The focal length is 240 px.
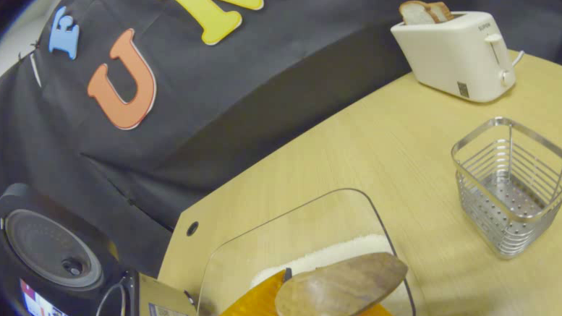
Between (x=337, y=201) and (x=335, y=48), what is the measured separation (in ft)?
1.240

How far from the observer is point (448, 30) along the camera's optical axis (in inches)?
9.68

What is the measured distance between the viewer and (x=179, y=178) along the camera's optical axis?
779mm

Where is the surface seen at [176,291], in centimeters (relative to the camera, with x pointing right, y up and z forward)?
(-15.4, -20.5, 26.0)

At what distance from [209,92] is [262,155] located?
0.835ft

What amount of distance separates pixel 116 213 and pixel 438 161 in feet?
3.749

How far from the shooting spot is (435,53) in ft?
1.024

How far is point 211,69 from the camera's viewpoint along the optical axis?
1.787 feet

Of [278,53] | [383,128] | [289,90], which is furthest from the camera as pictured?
[289,90]

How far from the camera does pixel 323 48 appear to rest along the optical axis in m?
0.481

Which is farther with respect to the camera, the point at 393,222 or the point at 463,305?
the point at 393,222

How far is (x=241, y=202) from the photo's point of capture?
55.0 cm

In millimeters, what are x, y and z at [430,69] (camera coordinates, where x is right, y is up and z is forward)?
(276, 204, 363)

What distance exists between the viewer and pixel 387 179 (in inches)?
13.28

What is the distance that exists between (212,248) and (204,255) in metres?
0.029

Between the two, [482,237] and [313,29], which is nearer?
[482,237]

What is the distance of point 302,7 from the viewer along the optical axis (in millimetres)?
422

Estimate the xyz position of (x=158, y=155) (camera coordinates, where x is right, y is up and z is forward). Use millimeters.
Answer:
(-406, 21, 721)

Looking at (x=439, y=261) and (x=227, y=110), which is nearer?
(x=439, y=261)

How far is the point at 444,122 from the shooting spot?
351mm

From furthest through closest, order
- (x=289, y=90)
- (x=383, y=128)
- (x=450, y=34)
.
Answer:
(x=289, y=90)
(x=383, y=128)
(x=450, y=34)

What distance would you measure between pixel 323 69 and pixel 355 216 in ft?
1.261

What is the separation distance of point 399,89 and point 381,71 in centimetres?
7.5
